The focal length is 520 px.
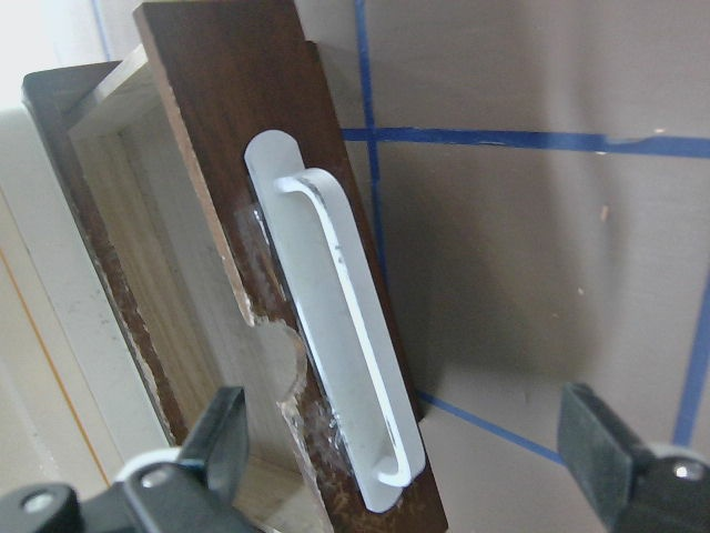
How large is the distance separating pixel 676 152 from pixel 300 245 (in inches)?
8.30

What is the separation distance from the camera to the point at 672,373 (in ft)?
1.078

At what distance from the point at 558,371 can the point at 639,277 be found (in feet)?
0.320

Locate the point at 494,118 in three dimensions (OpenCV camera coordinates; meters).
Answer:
(0.085, -0.095, 0.337)

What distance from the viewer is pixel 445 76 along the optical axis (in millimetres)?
347

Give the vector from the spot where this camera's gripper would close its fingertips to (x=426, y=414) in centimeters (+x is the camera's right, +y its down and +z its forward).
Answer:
(4.6, 9.9, 31.8)

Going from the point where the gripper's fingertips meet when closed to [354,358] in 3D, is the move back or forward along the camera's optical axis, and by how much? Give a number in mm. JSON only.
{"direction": "forward", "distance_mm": 130}

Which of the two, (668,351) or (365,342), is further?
(668,351)

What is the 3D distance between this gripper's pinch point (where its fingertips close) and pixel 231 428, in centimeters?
5.5

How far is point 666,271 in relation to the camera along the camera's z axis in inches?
12.13

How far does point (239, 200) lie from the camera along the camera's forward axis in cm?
25.5

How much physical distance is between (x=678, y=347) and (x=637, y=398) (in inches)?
1.93

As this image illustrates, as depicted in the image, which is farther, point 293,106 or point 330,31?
point 330,31

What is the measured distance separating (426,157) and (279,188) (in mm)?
151

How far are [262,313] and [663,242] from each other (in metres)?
0.233

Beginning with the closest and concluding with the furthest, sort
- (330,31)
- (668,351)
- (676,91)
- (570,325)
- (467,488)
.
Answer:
(676,91) → (668,351) → (570,325) → (330,31) → (467,488)

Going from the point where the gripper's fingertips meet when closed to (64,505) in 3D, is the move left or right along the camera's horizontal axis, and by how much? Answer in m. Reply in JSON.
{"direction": "left", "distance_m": 0.064}

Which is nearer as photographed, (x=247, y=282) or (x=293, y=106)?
(x=247, y=282)

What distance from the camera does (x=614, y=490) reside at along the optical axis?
0.365 ft

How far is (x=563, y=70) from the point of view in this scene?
0.988 feet

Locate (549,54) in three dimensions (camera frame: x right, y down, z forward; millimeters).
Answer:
(108, -122, 303)

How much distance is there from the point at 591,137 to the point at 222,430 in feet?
0.898

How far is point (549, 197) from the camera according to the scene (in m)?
0.334

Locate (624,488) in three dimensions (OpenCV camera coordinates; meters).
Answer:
(0.054, 0.046, 0.107)

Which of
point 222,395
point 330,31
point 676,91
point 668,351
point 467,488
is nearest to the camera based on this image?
point 222,395

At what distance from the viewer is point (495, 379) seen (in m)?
0.421

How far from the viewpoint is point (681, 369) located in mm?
325
